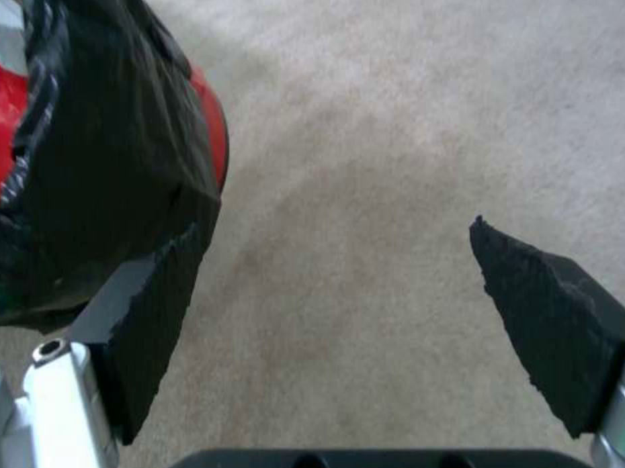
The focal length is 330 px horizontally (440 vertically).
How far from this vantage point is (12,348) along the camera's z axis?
0.531m

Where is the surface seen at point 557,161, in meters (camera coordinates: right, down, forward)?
(0.381, -0.085, 0.506)

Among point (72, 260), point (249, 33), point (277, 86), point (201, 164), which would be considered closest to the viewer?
point (72, 260)

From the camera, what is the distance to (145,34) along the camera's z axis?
0.216 m

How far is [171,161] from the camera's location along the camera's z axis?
0.219 metres

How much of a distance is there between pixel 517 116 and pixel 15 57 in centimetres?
67.2

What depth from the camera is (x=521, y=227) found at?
45.3 cm

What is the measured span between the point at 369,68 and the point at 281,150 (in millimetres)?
285

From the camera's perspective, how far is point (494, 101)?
24.36 inches

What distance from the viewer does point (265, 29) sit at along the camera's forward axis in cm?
108.4

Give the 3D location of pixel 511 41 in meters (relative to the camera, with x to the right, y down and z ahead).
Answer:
(0.441, -0.320, 0.723)

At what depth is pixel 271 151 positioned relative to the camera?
2.249 feet

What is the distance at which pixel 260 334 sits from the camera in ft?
1.482

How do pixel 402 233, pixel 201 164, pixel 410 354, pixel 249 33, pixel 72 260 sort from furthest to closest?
pixel 249 33, pixel 402 233, pixel 410 354, pixel 201 164, pixel 72 260

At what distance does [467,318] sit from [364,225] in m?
0.183

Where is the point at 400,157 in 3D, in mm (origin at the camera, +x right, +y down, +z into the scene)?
(158, -103, 589)

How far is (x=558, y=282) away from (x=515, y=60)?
75.0 centimetres

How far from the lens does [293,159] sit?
0.653 meters

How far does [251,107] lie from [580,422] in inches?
31.91

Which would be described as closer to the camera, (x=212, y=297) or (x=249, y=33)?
(x=212, y=297)

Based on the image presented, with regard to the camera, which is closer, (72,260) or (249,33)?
(72,260)

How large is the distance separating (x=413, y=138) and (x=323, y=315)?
322mm

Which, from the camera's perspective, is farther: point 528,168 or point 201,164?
point 528,168
